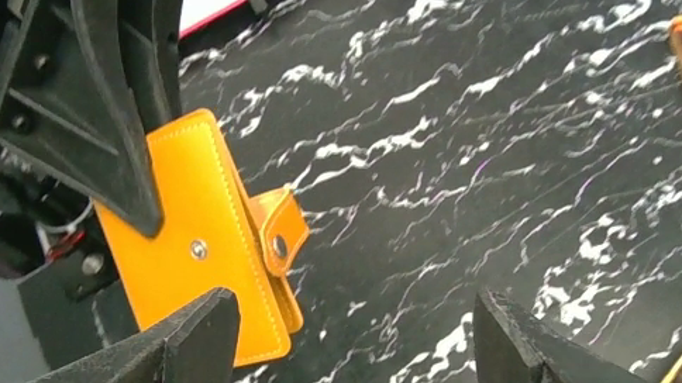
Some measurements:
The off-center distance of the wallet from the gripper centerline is 55 millimetres to the left.
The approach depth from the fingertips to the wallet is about 73 millimetres.
